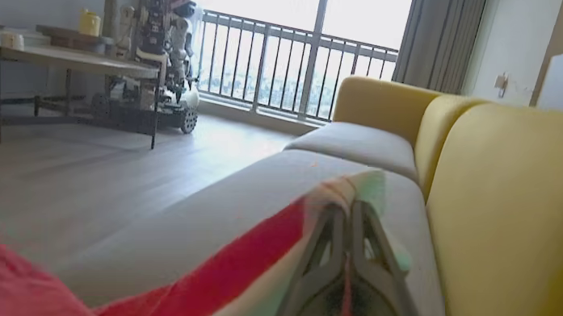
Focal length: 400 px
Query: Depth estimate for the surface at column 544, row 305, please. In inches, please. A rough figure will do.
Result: 15
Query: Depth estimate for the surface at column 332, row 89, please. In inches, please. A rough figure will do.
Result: 156
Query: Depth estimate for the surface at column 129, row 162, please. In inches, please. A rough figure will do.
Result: 88
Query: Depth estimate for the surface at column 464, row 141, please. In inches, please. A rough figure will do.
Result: 43
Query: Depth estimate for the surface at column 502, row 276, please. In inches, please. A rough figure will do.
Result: 20
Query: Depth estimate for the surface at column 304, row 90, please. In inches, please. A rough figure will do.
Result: 159
